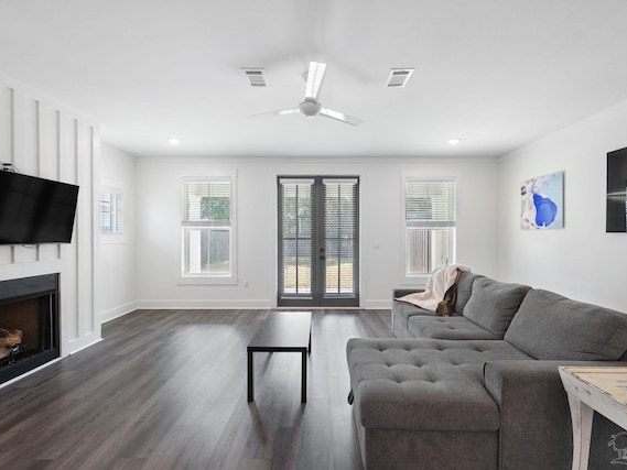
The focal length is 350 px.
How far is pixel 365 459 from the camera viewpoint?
173 centimetres

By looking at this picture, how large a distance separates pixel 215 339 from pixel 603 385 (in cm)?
382

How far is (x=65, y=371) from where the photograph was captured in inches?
131

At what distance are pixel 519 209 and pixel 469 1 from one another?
4.24 metres

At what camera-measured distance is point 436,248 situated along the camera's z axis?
20.1 feet

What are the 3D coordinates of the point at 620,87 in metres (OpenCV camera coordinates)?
(2.84, -1.36, 3.17)

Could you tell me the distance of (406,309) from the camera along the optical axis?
3748 millimetres

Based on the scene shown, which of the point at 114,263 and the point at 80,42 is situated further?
the point at 114,263

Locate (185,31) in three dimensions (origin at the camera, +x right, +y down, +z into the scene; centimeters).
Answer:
(-86, -138, 236)

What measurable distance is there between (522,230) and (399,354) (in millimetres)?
4141

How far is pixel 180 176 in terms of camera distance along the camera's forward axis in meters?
6.08

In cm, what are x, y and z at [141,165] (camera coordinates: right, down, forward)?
(-299, -121, 608)

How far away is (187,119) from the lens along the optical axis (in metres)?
4.12

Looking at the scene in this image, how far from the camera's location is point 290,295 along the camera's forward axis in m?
6.16

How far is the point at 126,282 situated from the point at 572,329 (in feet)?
19.5

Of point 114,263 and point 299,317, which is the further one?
point 114,263

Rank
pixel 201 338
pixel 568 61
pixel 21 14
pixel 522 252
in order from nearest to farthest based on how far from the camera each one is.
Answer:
pixel 21 14 → pixel 568 61 → pixel 201 338 → pixel 522 252

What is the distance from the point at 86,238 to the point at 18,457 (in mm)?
2514

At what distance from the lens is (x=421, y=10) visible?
213 cm

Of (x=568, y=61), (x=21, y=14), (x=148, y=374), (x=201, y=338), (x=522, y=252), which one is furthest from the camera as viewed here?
(x=522, y=252)

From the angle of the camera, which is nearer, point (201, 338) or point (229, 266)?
point (201, 338)

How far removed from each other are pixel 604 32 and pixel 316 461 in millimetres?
3306

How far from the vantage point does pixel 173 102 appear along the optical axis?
360 centimetres
